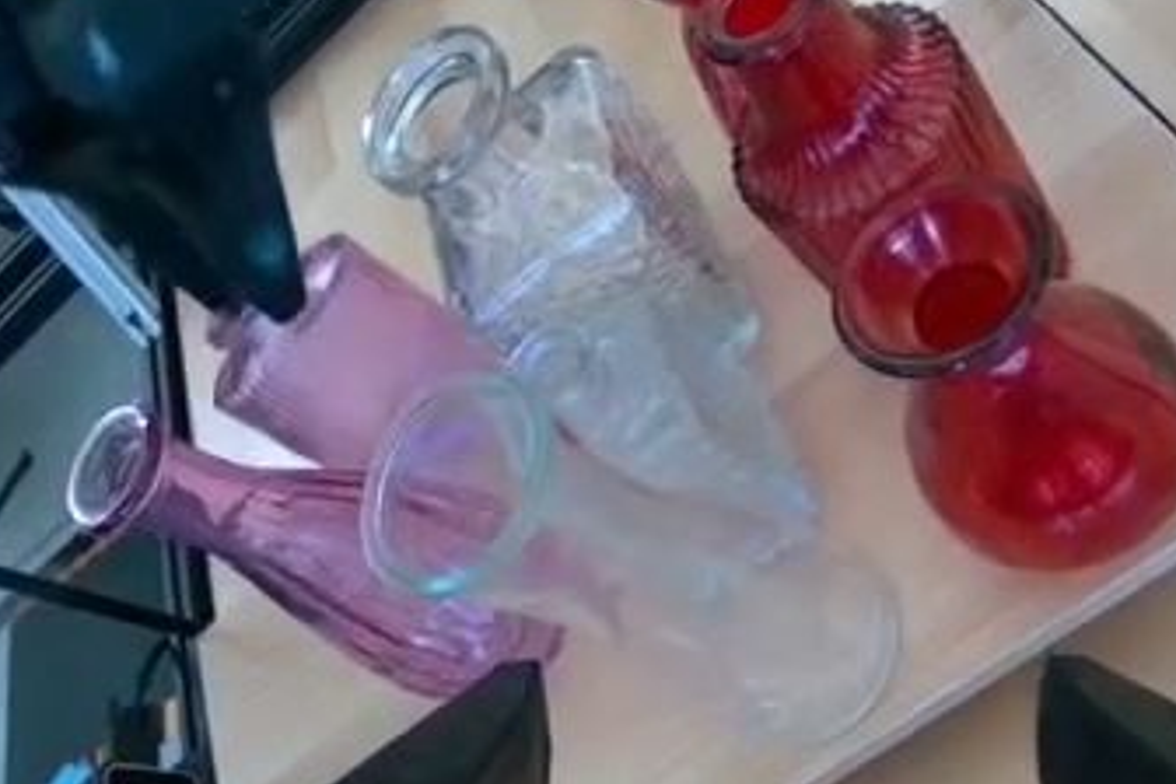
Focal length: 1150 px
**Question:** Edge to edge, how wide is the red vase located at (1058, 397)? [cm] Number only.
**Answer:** 5.7

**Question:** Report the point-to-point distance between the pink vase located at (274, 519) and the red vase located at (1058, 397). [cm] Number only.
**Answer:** 20.4

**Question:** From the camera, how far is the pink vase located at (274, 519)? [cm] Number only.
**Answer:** 31.0

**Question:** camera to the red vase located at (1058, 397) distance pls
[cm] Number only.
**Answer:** 24.2

